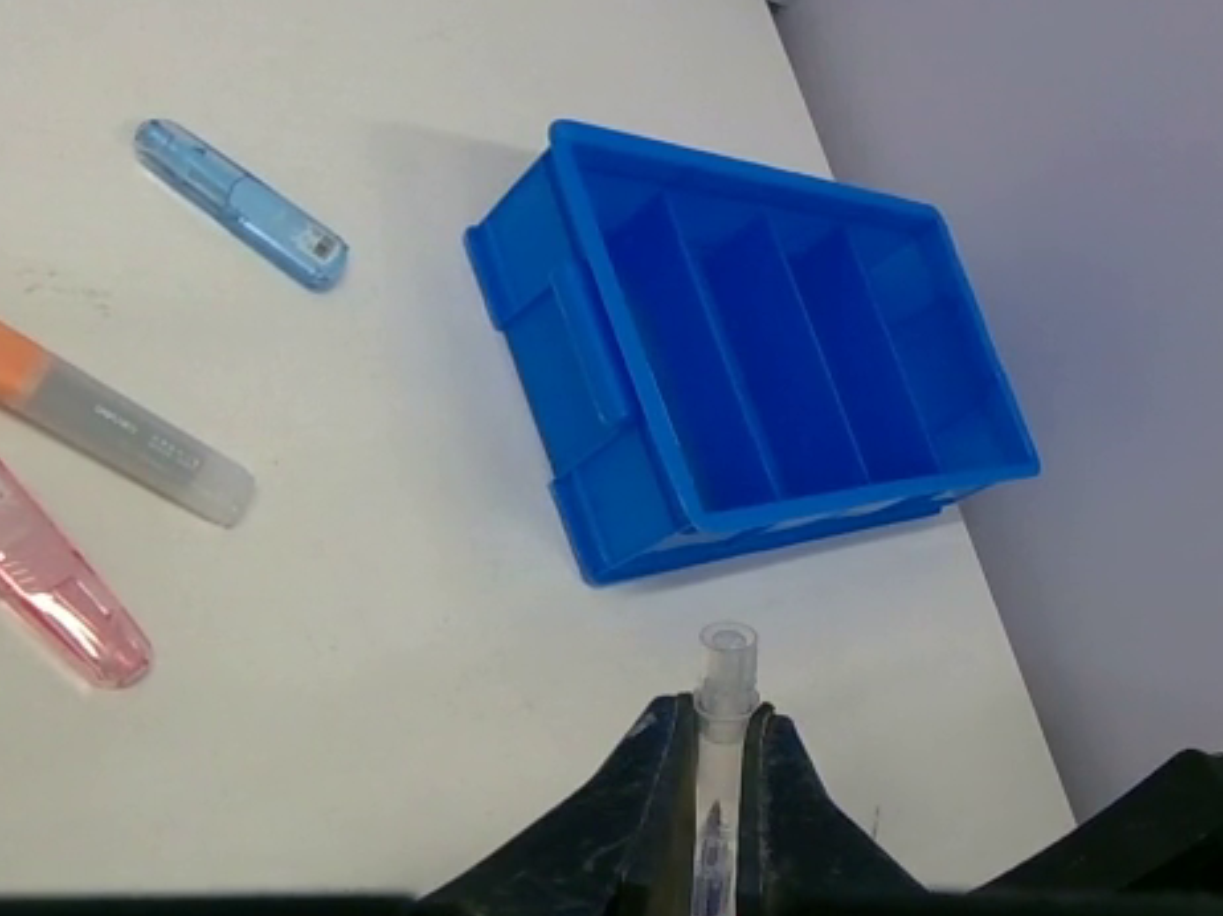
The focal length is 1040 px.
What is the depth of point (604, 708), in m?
0.479
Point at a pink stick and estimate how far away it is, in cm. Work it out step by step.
Pixel: (35, 567)
Edge pixels: (3, 598), (67, 539)
Apparent span = sqrt((67 - 3)^2 + (598 - 539)^2) = 87 px
Real span: about 2.5 cm
Depth = focal length * real span / apparent span = 1040 * 2.5 / 87 = 29.9 cm
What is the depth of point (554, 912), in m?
0.075
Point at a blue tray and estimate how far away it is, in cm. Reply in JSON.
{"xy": [747, 342], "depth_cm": 61.7}
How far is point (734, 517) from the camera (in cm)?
45.6
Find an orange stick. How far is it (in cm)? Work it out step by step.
Pixel: (78, 409)
Edge pixels: (56, 437), (90, 377)
Apparent span = sqrt((90 - 56)^2 + (437 - 377)^2) = 69 px
Real span: about 2.3 cm
Depth = focal length * real span / apparent span = 1040 * 2.3 / 69 = 34.7 cm
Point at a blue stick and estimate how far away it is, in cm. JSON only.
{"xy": [242, 202], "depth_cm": 41.4}
